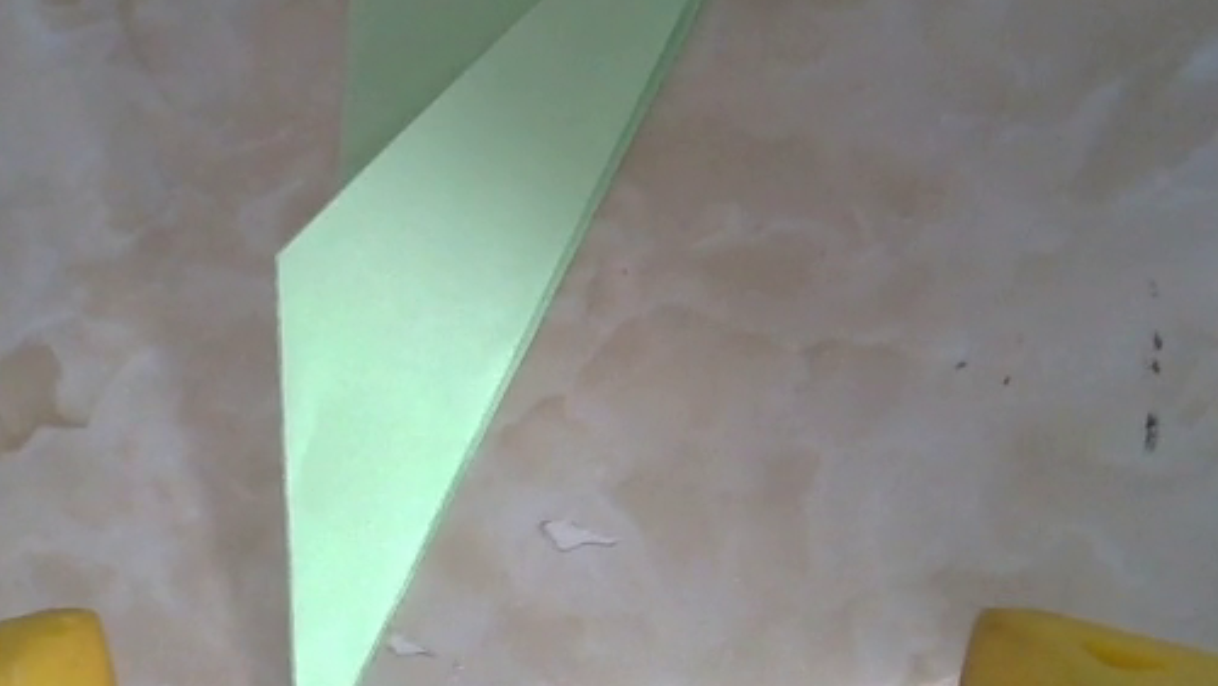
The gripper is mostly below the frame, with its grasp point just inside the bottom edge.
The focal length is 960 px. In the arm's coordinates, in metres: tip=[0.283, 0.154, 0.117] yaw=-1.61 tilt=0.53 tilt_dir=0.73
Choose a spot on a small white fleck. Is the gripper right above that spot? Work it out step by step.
Small white fleck: pixel (567, 536)
Where the gripper would land: (739, 429)
Error right in the image ≈ -0.036 m
Error up in the image ≈ -0.026 m
Image right, in the arm's axes = (cos(yaw), sin(yaw)) = (cos(-1.61), sin(-1.61)) = (-0.039, -0.999)
Image up, in the arm's axes = (-sin(yaw), cos(yaw)) = (0.999, -0.039)
Move = error right × image right + error up × image up = -0.036 × (-0.039, -0.999) + (-0.026) × (0.999, -0.039) = (-0.025, 0.037) m
Goal = tip + move = (0.283, 0.154) + (-0.025, 0.037) = (0.258, 0.191) m
Length of the move = √((-0.025)² + 0.037²) = 0.045 m
Lined up (within 0.02 m)? 0.045 ≥ 0.02, so no
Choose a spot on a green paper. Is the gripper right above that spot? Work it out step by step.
Green paper: pixel (502, 86)
Where the gripper would land: (739, 429)
Error right in the image ≈ -0.050 m
Error up in the image ≈ 0.071 m
Image right, in the arm's axes = (cos(yaw), sin(yaw)) = (cos(-1.61), sin(-1.61)) = (-0.039, -0.999)
Image up, in the arm's axes = (-sin(yaw), cos(yaw)) = (0.999, -0.039)
Move = error right × image right + error up × image up = -0.050 × (-0.039, -0.999) + 0.071 × (0.999, -0.039) = (0.073, 0.047) m
Goal = tip + move = (0.283, 0.154) + (0.073, 0.047) = (0.356, 0.201) m
Length of the move = √(0.073² + 0.047²) = 0.087 m
Lined up (within 0.02 m)? 0.087 ≥ 0.02, so no
